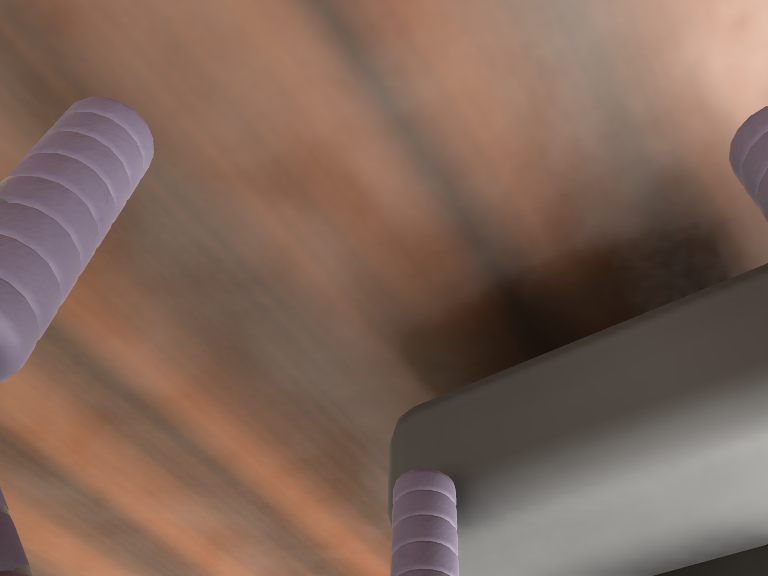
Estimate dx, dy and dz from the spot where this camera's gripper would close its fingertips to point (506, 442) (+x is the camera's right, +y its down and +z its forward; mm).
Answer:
(20, 37, 40)

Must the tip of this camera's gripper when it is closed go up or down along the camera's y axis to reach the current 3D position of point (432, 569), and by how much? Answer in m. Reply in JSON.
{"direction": "down", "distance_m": 0.056}

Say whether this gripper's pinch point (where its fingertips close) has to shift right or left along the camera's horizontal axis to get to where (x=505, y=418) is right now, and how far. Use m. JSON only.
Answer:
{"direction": "right", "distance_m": 0.021}

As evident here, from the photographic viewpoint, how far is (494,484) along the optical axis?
0.544ft

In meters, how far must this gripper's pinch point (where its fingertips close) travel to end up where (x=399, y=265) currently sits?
0.074

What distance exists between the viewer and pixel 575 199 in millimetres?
189

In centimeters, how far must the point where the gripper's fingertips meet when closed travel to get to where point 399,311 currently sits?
8.5

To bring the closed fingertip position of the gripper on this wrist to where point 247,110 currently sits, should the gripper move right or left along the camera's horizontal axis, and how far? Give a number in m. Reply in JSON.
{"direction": "left", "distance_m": 0.041}

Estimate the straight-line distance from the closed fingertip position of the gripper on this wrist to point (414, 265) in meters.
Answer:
0.074

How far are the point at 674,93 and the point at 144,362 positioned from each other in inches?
6.65

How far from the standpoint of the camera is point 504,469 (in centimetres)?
16.6

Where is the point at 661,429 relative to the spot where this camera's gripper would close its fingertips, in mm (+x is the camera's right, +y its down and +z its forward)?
(49, 30, 22)

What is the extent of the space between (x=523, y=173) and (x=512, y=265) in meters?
0.029

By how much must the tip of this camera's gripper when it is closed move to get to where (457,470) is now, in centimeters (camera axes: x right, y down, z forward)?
(0.9, 4.4, 4.3)

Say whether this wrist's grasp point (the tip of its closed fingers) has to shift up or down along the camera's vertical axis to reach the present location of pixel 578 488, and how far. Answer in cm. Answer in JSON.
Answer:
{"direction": "down", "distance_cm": 4.4}

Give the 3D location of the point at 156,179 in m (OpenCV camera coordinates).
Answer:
(-0.058, -0.028, 0.188)

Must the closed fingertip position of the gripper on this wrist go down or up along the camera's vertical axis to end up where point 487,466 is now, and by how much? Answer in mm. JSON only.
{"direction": "down", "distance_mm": 42}

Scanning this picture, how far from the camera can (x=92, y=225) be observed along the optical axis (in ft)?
0.302

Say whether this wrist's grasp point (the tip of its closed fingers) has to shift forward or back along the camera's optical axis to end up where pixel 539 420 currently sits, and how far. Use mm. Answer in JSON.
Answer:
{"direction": "forward", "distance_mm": 39}

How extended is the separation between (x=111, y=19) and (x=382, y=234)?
83 mm
